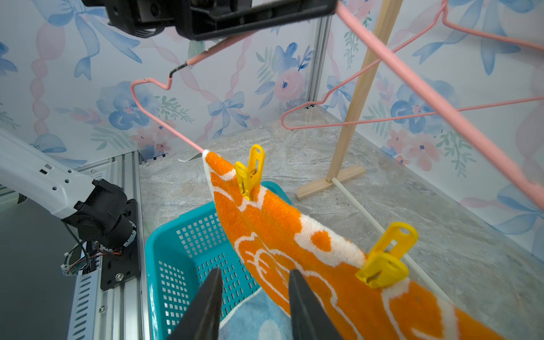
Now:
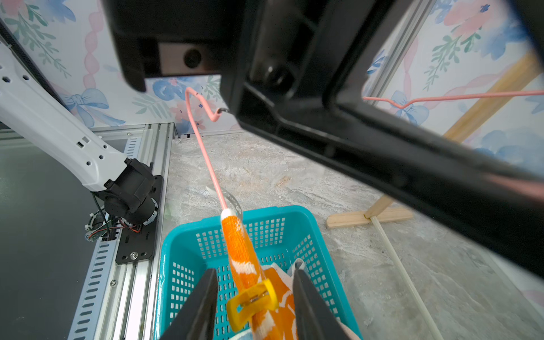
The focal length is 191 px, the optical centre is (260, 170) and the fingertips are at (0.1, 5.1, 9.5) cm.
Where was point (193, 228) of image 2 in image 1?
[172, 225]
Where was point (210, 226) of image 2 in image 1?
[189, 219]
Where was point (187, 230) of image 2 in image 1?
[167, 229]
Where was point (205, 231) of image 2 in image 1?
[185, 225]
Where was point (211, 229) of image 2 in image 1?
[190, 223]
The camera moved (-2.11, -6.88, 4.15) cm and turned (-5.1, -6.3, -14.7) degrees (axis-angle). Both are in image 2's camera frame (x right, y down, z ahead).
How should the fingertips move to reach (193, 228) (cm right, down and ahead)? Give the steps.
Match in image 1: (172, 225)
Lens distortion: small
Without the rotation = (172, 225) rotated by (5.1, 6.3, 14.7) degrees = (189, 185)
Shift in y = 185 − 228 = -43 px
Pixels from centre = 185 − 170 = 15 px
Depth = (focal length × move down − pixels from centre × move ahead) / shift = (191 × (-6.88) − 15 × 4.15) / (-43) = (-1314.08 − 62.25) / (-43) = -1376.33 / (-43) = 32.0 cm
Right of the camera ≈ -11.1 cm
Down from the camera ≈ 9.1 cm
From the fingertips = (right, down, depth) − fingertips = (-11.1, 9.1, 32.0) − (0.1, 5.1, 9.5) = (-11.2, 4.0, 22.5) cm
Between the fingers? no
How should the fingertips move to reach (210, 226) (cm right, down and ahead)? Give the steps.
Match in image 1: (189, 219)
Lens distortion: small
Without the rotation = (189, 219) rotated by (5.1, 6.3, 14.7) degrees = (205, 184)
Shift in y = 184 − 226 = -42 px
Pixels from centre = 184 − 170 = 14 px
Depth = (focal length × move down − pixels from centre × move ahead) / shift = (191 × (-6.88) − 14 × 4.15) / (-42) = (-1314.08 − 58.1) / (-42) = -1372.18 / (-42) = 32.7 cm
Right of the camera ≈ -8.5 cm
Down from the camera ≈ 9.0 cm
From the fingertips = (right, down, depth) − fingertips = (-8.5, 9.0, 32.7) − (0.1, 5.1, 9.5) = (-8.6, 3.9, 23.2) cm
Between the fingers? no
